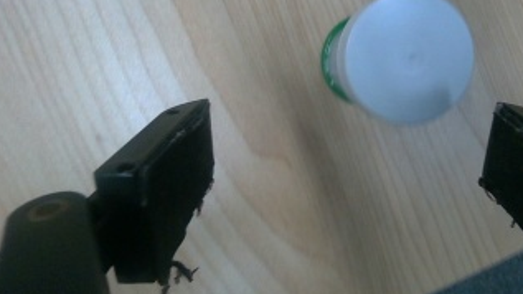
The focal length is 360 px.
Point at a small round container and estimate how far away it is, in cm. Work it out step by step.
Position in the image: (396, 55)
Opposite edges: (368, 7), (436, 118)
Apparent size = √((436 - 368)² + (118 - 7)²) = 130 px
Real size ≈ 3.8 cm
Distance = focal length · real size / apparent size = 360 · 3.8 / 130 = 10.5 cm
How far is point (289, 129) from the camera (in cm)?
15.6
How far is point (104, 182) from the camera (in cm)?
6.3
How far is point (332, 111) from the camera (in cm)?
15.7
